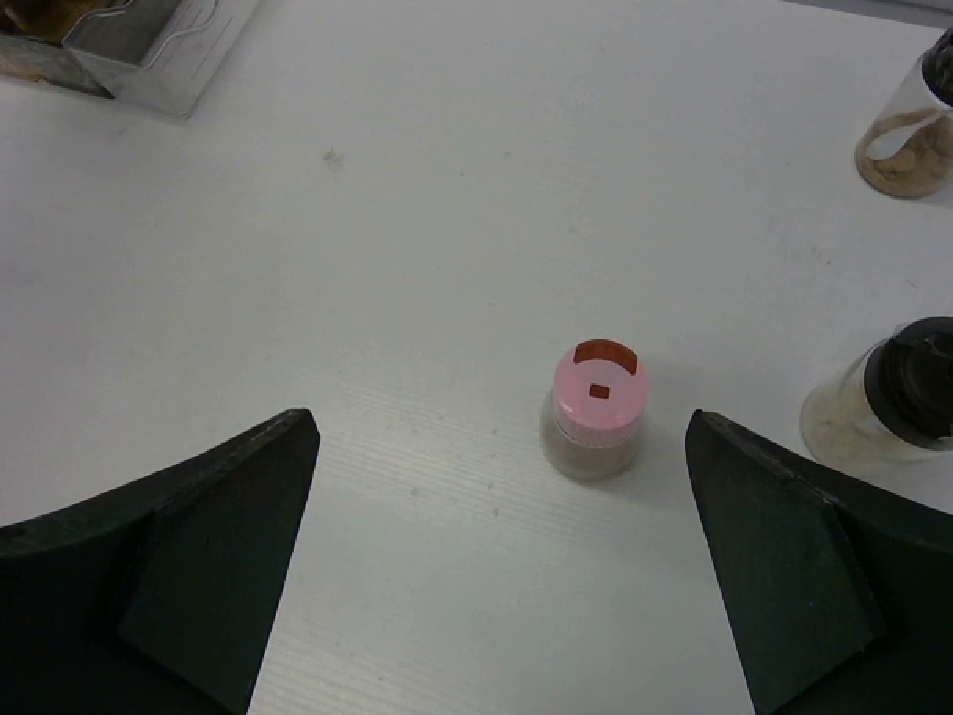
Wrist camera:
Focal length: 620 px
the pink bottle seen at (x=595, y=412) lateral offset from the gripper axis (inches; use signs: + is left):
-1.8
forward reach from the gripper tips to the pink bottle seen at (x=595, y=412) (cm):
8.4
